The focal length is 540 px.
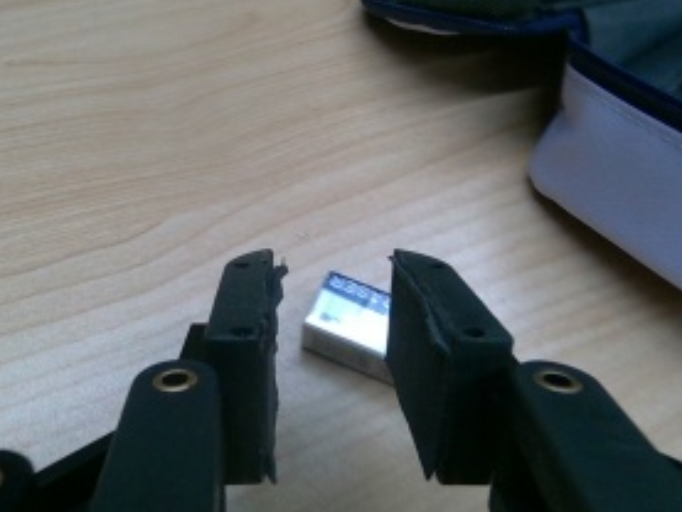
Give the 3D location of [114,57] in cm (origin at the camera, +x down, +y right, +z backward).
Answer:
(-7.5, -8.6, -19.4)

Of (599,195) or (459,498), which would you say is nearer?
(459,498)

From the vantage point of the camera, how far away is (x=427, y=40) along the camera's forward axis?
0.722ft

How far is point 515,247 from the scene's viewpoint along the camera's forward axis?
0.162 m

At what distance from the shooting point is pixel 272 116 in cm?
18.4

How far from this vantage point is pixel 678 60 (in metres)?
0.198

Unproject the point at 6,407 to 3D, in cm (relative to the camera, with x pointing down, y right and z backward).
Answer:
(3.5, -7.8, -11.5)

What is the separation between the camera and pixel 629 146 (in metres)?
0.139

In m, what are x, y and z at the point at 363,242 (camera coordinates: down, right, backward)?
(-0.004, 0.006, -0.156)

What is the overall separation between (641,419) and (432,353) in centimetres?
8.3

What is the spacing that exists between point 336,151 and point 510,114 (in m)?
0.066

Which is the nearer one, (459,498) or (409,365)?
(409,365)

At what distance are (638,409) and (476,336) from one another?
82 mm

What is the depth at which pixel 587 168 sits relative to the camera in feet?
0.493

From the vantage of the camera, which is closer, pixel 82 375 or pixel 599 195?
pixel 82 375

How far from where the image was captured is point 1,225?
0.145 metres

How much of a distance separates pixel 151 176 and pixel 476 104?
0.383 ft

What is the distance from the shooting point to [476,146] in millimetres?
186

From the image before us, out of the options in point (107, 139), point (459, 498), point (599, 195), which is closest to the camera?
point (459, 498)

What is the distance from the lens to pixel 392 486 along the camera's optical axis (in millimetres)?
117

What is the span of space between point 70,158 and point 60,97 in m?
0.032

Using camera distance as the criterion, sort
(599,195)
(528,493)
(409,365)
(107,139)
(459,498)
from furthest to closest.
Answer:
1. (107,139)
2. (599,195)
3. (459,498)
4. (409,365)
5. (528,493)

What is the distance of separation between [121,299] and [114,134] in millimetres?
65
